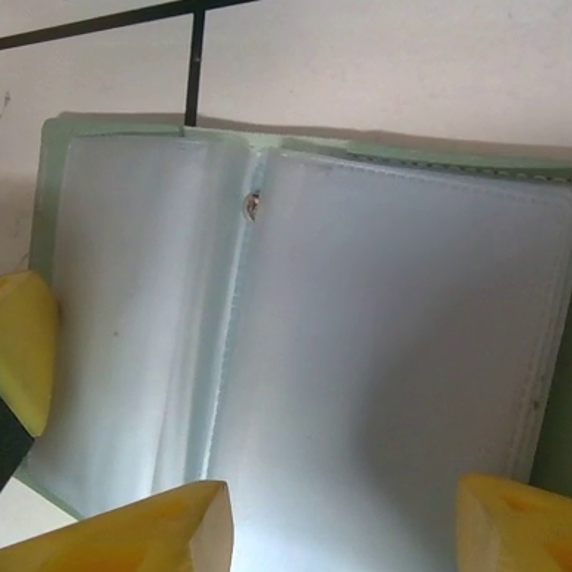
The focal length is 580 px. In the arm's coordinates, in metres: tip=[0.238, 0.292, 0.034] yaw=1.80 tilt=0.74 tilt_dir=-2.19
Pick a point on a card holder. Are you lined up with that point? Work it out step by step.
Card holder: pixel (373, 347)
Going straight down, the gripper lands at: (386, 485)
Offset right in the picture: about -0.001 m
Offset up in the picture: about 0.025 m
Picture right, in the arm's axes = (cos(yaw), sin(yaw)) = (cos(1.80), sin(1.80)) = (-0.227, 0.974)
Picture up, in the arm's axes = (-sin(yaw), cos(yaw)) = (-0.974, -0.227)
Move = offset right * picture right + offset up * picture up = -0.001 * (-0.227, 0.974) + 0.025 * (-0.974, -0.227) = (-0.024, -0.007) m
New position = tip + move = (0.238, 0.292) + (-0.024, -0.007) = (0.214, 0.285) m
Length of the move = sqrt((-0.024)^2 + (-0.007)^2) = 0.025 m
Lined up (within 0.02 m)? 0.025 >= 0.02, so no
